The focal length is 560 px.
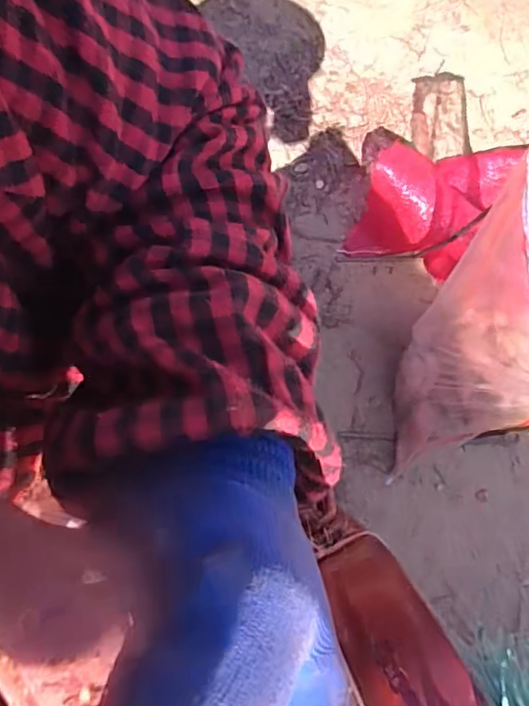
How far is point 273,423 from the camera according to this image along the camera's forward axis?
16.5 cm

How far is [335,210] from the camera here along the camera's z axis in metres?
1.317

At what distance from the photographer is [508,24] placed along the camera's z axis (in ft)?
4.592

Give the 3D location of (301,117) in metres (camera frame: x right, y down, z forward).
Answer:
(0.096, -0.586, 1.352)

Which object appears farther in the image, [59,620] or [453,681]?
[453,681]

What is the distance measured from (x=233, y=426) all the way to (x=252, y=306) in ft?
0.168

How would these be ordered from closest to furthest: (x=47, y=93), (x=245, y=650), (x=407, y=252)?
(x=245, y=650), (x=47, y=93), (x=407, y=252)

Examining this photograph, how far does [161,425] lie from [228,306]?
47mm

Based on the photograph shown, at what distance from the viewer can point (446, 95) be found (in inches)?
53.97

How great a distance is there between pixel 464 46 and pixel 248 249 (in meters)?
1.508

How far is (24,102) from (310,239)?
117.4 cm

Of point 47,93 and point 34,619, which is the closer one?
point 34,619

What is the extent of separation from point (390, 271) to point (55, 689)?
4.070ft

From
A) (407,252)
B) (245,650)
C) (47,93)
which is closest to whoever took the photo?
(245,650)

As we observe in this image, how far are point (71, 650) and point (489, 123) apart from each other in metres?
1.528

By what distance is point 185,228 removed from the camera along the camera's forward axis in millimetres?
209

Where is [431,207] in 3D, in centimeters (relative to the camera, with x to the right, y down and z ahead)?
(33.9, -29.4, 109.2)

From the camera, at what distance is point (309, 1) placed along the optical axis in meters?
1.438

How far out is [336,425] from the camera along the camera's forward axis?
1.205m

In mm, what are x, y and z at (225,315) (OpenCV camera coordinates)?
(-12, -13, 187)

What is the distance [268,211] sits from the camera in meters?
0.242

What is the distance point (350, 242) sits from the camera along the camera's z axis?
4.256ft
